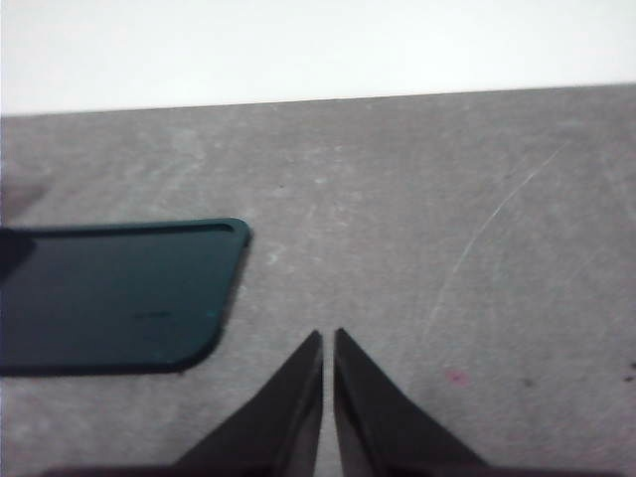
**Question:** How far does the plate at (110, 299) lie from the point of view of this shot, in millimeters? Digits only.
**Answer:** 322

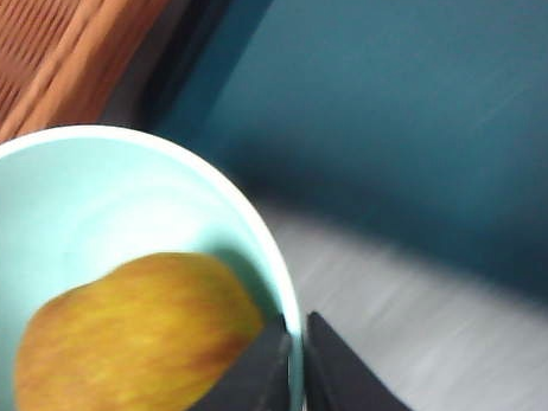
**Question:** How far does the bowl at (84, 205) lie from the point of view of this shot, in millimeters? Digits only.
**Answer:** 155

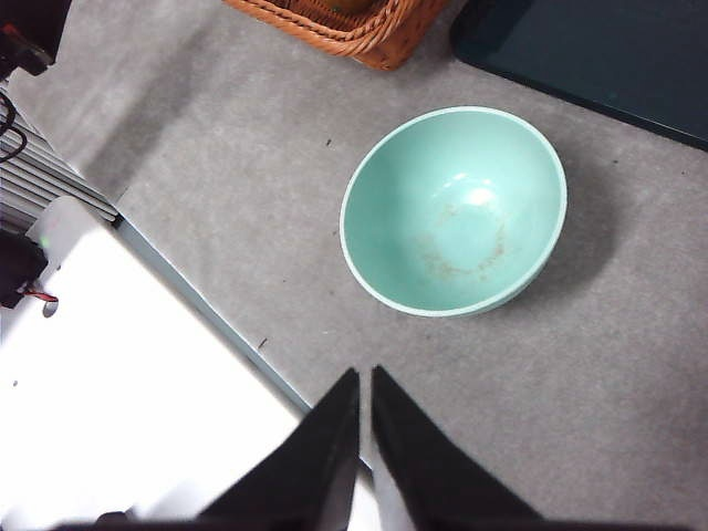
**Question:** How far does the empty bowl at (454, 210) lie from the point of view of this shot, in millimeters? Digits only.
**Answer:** 316

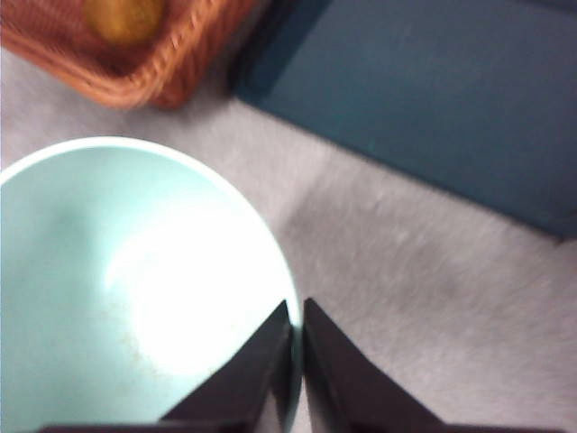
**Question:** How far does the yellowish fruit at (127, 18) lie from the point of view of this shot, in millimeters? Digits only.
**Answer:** 312

